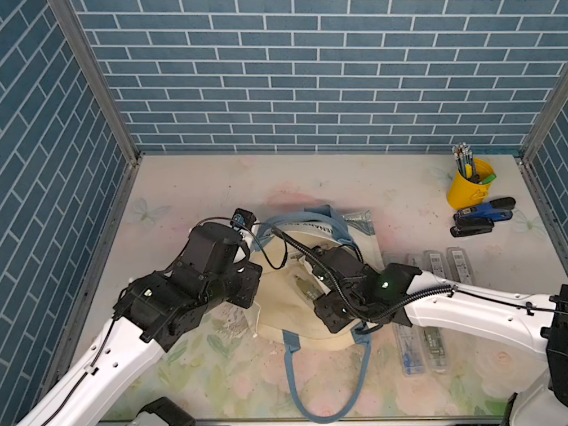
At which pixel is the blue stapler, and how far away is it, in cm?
(501, 208), 107.2 cm
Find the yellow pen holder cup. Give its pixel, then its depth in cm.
(463, 194), 104.6 cm
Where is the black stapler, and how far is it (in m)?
(464, 226), 1.048 m
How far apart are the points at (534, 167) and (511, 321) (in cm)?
93.7
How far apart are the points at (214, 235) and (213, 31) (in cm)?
63.2
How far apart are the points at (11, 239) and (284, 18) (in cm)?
72.2
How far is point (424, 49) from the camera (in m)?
1.02
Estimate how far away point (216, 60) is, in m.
1.04
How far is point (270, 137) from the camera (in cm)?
124.5
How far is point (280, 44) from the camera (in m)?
1.01
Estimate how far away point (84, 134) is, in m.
1.05
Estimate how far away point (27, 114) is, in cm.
82.2
